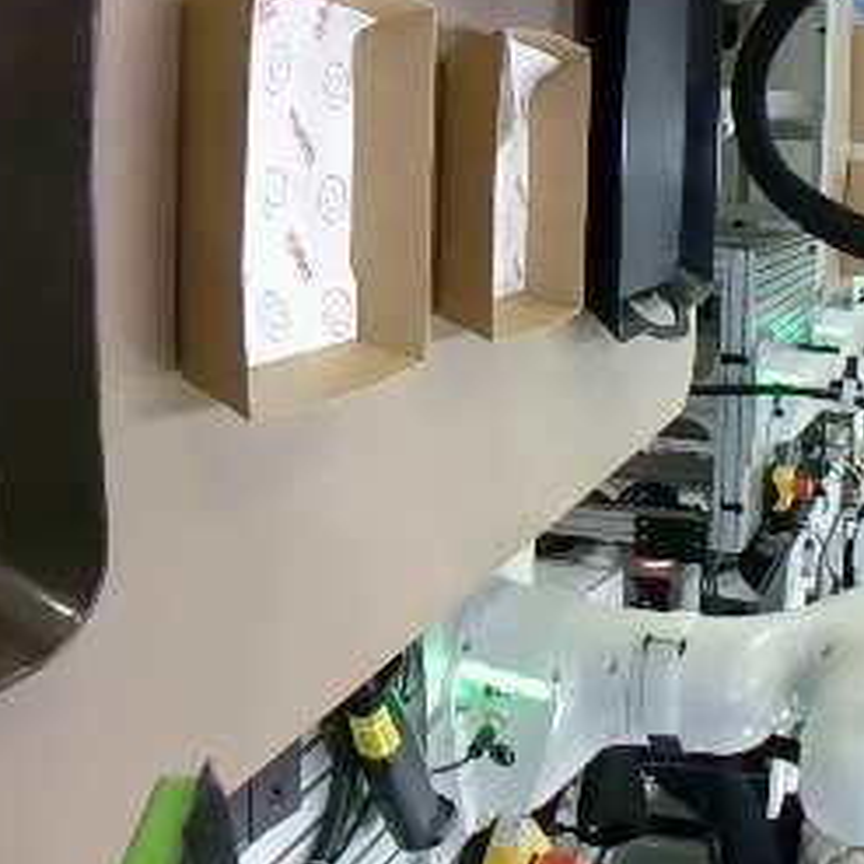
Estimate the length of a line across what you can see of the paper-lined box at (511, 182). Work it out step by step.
Actual span: about 15.6 cm
Edges: (507, 334), (517, 30)
Span in pixels = sqrt((517 - 507)^2 + (334 - 30)^2) = 304 px
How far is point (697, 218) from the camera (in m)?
1.005
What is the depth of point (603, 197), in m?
0.777
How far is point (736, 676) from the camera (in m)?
1.017
